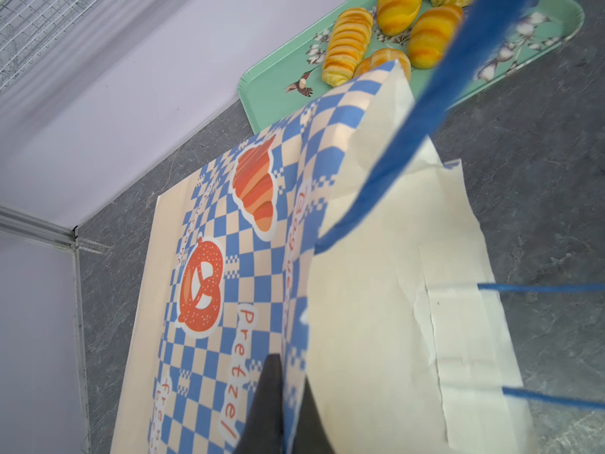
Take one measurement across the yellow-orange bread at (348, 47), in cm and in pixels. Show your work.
Real span ≈ 6.2 cm
Edge pixels: (329, 41), (364, 53)
Span in pixels = sqrt((364 - 329)^2 + (53 - 41)^2) = 37 px
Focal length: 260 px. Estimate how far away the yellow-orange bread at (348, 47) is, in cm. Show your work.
Distance from the camera = focal length * real span / span in pixels = 260 * 6.2 / 37 = 43.6 cm
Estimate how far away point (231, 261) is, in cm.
15.6
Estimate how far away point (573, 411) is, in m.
0.23
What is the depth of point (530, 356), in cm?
25.0
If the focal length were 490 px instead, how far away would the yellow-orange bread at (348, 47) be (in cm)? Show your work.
Distance from the camera = focal length * real span / span in pixels = 490 * 6.2 / 37 = 82.1 cm
